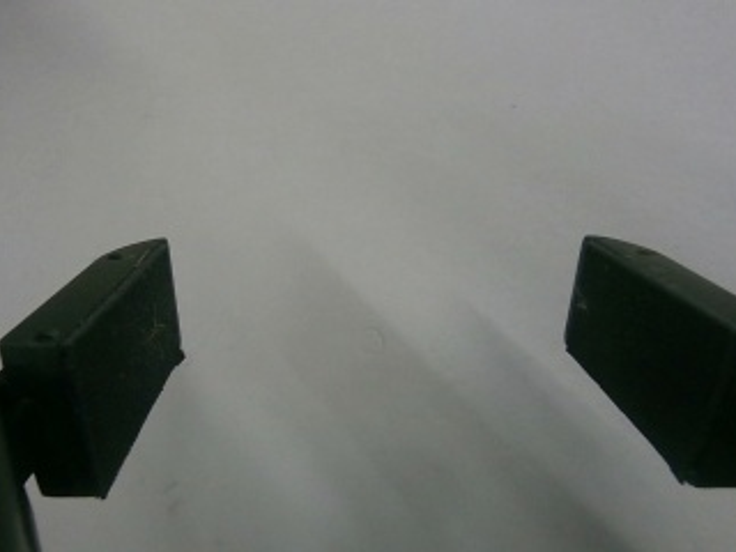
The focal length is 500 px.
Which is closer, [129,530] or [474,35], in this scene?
[129,530]

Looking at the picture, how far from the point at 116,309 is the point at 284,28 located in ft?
0.52

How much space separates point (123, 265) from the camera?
8.4 cm

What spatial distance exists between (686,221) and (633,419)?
0.08m

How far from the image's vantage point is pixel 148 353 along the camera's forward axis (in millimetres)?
84

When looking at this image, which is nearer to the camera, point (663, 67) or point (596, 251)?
point (596, 251)

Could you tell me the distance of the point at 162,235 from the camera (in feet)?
0.51

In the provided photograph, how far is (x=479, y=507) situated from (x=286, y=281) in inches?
2.98

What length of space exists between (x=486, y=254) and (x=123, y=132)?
13.7cm

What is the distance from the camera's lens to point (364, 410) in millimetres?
124

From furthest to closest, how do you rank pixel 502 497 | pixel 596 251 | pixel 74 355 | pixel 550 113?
pixel 550 113 > pixel 502 497 > pixel 596 251 > pixel 74 355

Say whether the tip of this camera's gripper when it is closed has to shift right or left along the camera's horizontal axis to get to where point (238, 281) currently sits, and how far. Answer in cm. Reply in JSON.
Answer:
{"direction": "left", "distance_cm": 4.0}

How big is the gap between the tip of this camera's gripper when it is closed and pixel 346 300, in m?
0.03

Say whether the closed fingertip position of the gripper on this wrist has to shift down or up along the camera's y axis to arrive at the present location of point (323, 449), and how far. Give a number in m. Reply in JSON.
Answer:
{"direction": "down", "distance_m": 0.036}

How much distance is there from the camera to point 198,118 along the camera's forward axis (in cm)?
17.7

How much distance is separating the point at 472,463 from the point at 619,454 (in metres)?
0.03

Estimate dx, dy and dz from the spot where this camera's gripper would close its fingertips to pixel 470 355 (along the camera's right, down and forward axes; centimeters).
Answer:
(2.4, 1.4, 1.5)

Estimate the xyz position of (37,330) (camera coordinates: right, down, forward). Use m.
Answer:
(-0.045, 0.007, 0.065)

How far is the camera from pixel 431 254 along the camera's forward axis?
0.14 m

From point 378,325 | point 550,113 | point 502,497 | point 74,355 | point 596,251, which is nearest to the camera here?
point 74,355

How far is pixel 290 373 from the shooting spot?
0.428 feet

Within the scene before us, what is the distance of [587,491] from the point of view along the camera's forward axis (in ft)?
0.36

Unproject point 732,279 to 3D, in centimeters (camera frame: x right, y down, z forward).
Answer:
(9.0, 0.1, 12.9)

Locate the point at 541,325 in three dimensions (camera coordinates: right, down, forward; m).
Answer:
(0.044, 0.012, 0.129)

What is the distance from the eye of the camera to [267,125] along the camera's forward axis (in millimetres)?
172

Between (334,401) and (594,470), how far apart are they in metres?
0.06

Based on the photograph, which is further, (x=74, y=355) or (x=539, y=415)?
(x=539, y=415)
